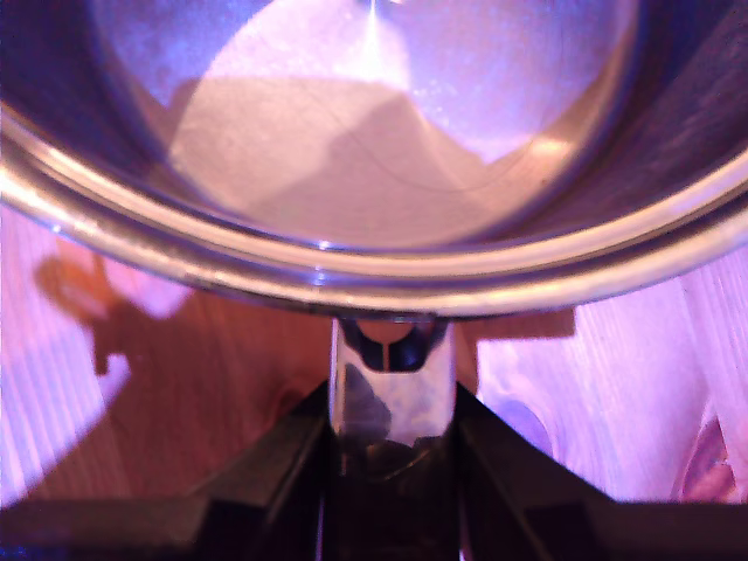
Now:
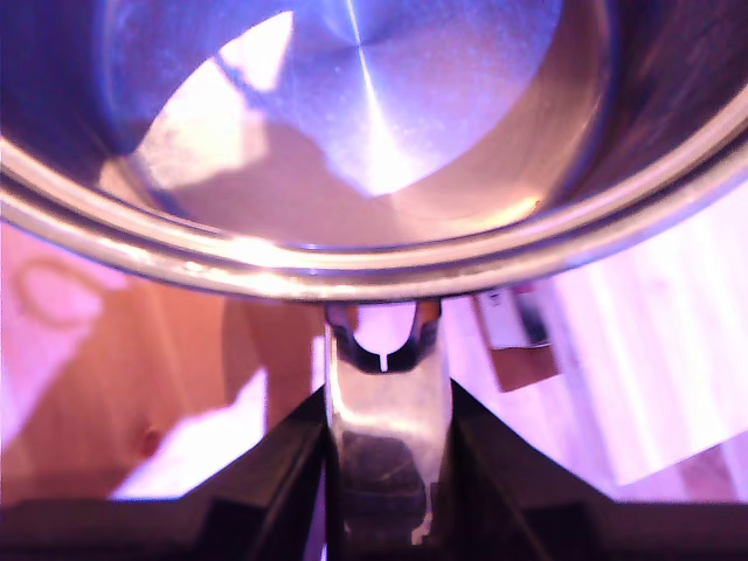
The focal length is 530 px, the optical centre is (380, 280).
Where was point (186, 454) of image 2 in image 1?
hidden
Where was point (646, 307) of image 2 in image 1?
out of view
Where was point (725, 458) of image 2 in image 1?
out of view
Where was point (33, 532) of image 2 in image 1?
on the gripper
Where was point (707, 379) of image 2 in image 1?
out of view
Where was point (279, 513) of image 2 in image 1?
on the gripper
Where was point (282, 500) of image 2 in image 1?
on the gripper
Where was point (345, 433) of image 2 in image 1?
moved
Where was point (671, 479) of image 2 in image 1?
out of view
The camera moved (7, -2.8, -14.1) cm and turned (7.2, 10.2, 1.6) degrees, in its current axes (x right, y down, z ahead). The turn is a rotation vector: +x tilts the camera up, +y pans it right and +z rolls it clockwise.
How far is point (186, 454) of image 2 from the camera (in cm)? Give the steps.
Match in image 1: hidden, so can't triangulate
Depth by eye ≈ 33.1 cm
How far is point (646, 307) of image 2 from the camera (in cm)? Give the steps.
Match in image 1: out of view, so can't triangulate
Depth by eye ≈ 27.3 cm
